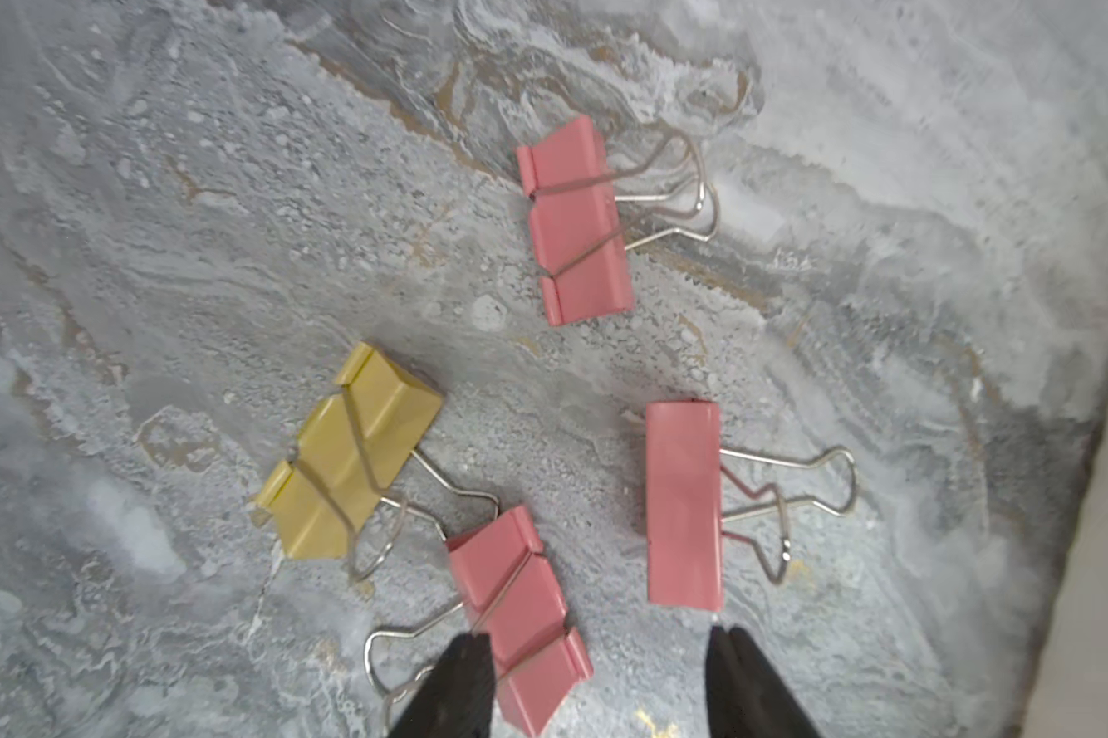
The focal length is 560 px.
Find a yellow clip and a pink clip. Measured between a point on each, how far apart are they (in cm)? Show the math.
Yellow clip: at (316, 496), depth ≈ 14.1 cm
Pink clip: at (516, 606), depth ≈ 14.9 cm
Difference across the image ≈ 5.7 cm
Depth difference = 14.9 - 14.1 = 0.8 cm
Total distance = √(difference across the image² + depth difference²) = √(5.7² + 0.8²) = 5.8 cm
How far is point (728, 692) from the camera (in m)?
0.08
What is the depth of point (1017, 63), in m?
0.18
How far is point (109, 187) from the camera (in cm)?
15.7
